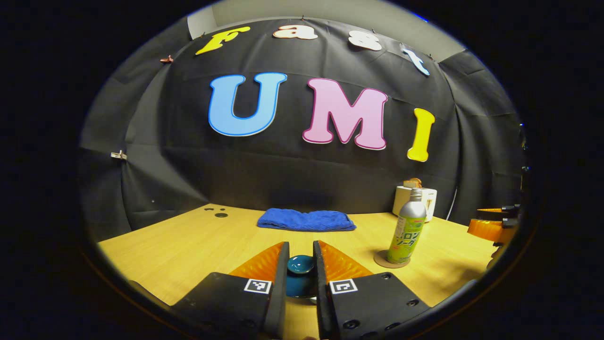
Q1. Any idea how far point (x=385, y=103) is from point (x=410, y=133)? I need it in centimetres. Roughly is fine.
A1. Close to 20 cm.

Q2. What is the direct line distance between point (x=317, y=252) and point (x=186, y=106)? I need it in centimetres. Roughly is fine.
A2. Around 81 cm, point to point.

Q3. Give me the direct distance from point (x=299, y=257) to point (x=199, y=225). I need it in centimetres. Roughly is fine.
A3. Roughly 49 cm in a straight line.

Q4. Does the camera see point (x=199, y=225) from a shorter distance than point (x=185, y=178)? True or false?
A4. True

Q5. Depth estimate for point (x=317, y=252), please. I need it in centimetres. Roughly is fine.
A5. I'd estimate 10 cm.

